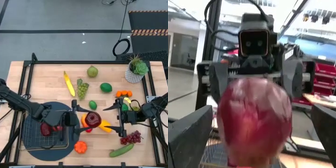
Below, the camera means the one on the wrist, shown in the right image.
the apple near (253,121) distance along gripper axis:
1.1 cm.
